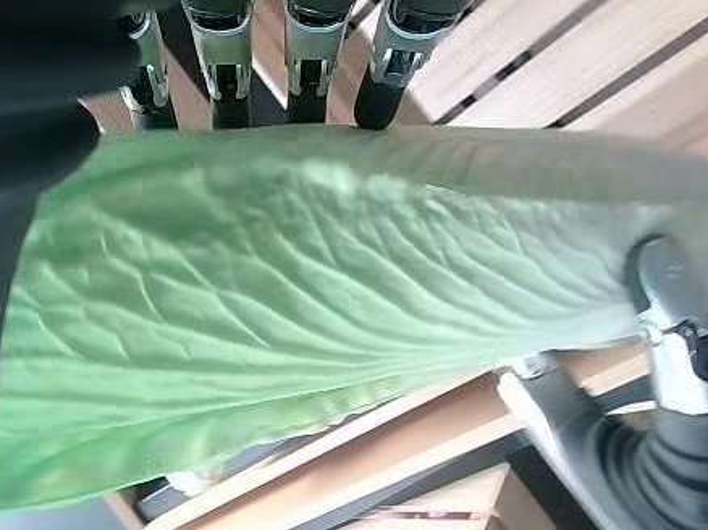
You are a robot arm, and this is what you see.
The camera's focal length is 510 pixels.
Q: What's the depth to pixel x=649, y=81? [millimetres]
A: 536 mm
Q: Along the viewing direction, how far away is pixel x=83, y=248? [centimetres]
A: 10.4 cm
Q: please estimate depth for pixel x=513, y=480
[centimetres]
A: 51.1 cm
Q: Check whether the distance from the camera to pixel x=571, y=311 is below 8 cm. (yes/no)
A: no
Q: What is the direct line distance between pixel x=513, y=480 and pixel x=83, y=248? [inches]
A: 19.7 in
